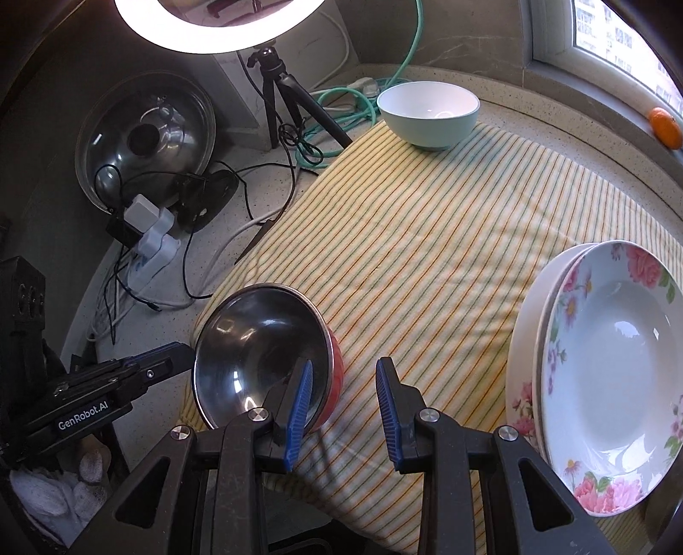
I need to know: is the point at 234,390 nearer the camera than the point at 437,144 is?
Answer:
Yes.
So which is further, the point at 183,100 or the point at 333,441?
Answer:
The point at 183,100.
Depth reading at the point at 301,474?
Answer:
16.9 cm.
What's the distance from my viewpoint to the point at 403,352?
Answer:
18.1 cm.
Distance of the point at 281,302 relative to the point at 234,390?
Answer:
7.8 cm.
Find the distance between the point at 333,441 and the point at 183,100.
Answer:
64.3 cm.
